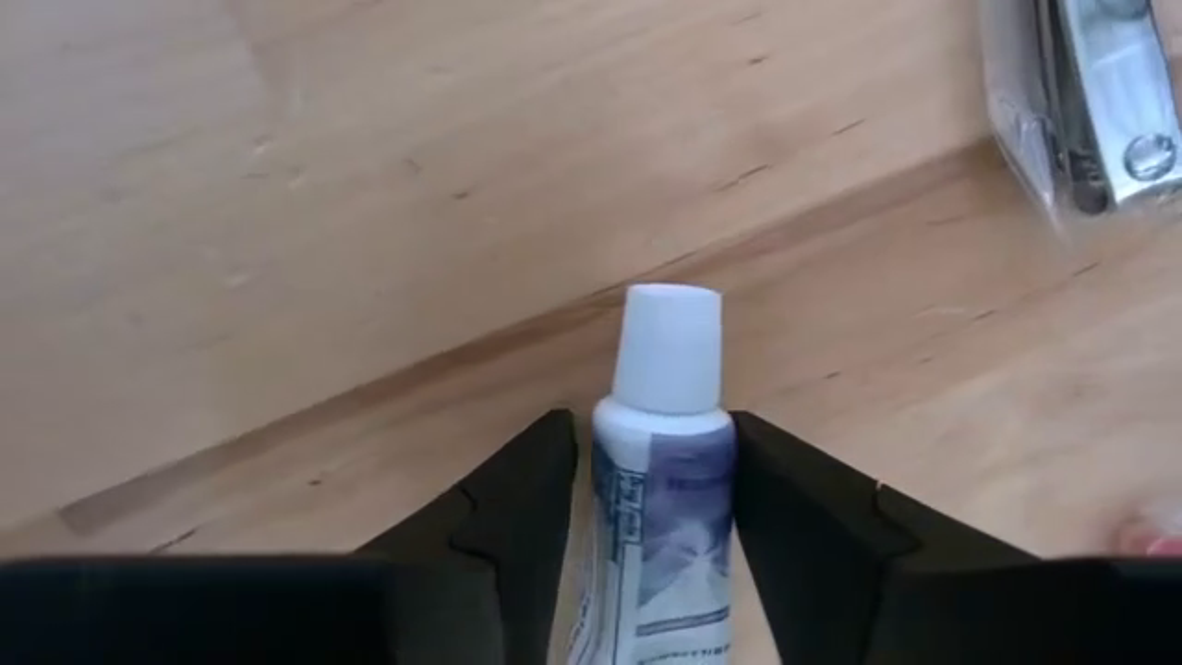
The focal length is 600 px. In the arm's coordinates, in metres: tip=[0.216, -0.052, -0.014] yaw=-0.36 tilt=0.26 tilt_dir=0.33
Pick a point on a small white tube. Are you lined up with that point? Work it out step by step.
Small white tube: at (660, 484)
Spot straight below the gripper: (651, 442)
Gap right in the image ~ -0.004 m
Gap up in the image ~ 0.000 m
Image right, in the arm's axes = (cos(yaw), sin(yaw)) = (cos(-0.36), sin(-0.36)) = (0.936, -0.352)
Image up, in the arm's axes = (-sin(yaw), cos(yaw)) = (0.352, 0.936)
Move = gap right * image right + gap up * image up = -0.004 * (0.936, -0.352) + 0.000 * (0.352, 0.936) = (-0.004, 0.001) m
Target = tip + move = (0.216, -0.052) + (-0.004, 0.001) = (0.212, -0.051) m
Length of the move = sqrt((-0.004)**2 + 0.001**2) = 0.004 m
Lined up (within 0.02 m)? 0.004 < 0.02, so yes
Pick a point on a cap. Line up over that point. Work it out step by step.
Cap: at (669, 350)
Spot straight below the gripper: (651, 442)
Gap right in the image ~ -0.001 m
Gap up in the image ~ 0.020 m
Image right, in the arm's axes = (cos(yaw), sin(yaw)) = (cos(-0.36), sin(-0.36)) = (0.936, -0.352)
Image up, in the arm's axes = (-sin(yaw), cos(yaw)) = (0.352, 0.936)
Move = gap right * image right + gap up * image up = -0.001 * (0.936, -0.352) + 0.020 * (0.352, 0.936) = (0.006, 0.019) m
Target = tip + move = (0.216, -0.052) + (0.006, 0.019) = (0.222, -0.033) m
Length of the move = sqrt(0.006**2 + 0.019**2) = 0.01992 m
Lined up to begin with (within 0.02 m)? 0.01992 < 0.02, so yes
